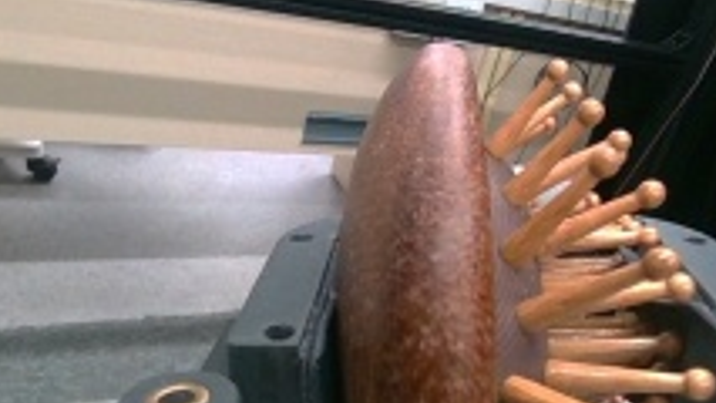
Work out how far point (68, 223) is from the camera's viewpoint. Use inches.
63.5 inches

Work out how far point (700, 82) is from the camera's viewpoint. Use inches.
47.4 inches

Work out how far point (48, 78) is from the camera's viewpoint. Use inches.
47.8 inches

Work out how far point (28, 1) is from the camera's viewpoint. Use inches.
44.8 inches

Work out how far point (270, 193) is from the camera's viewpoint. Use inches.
76.3 inches

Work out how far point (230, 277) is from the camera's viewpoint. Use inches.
61.9 inches

